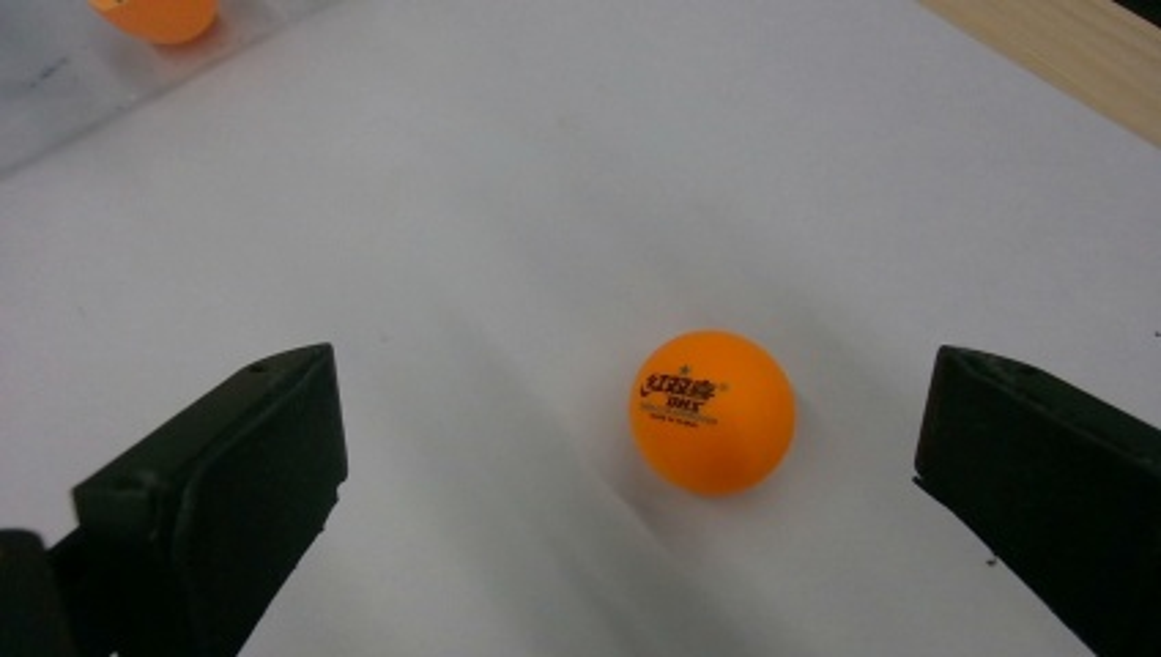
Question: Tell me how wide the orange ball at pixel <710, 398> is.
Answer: Somewhere near 3.6 cm.

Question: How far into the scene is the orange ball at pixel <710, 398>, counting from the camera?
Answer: It's roughly 12.8 cm from the lens.

